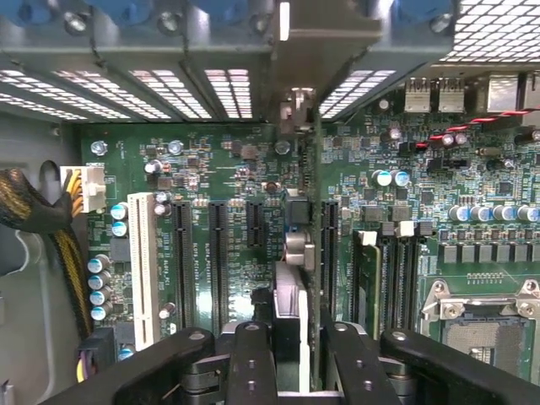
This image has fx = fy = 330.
- Find the depth of the spot at pixel (x=85, y=325).
- ~186 millimetres
- The spot at pixel (x=506, y=361) is further than the spot at pixel (x=337, y=15) by how much?
- ~132 millimetres
- Depth of the spot at pixel (x=464, y=136) from the viewer?
- ~175 millimetres
- camera to the spot at pixel (x=529, y=141) distance pls
- ~181 millimetres
- If you stretched a string from the spot at pixel (x=529, y=141) straight to the spot at pixel (x=464, y=136), how long would it be?
- ~40 millimetres
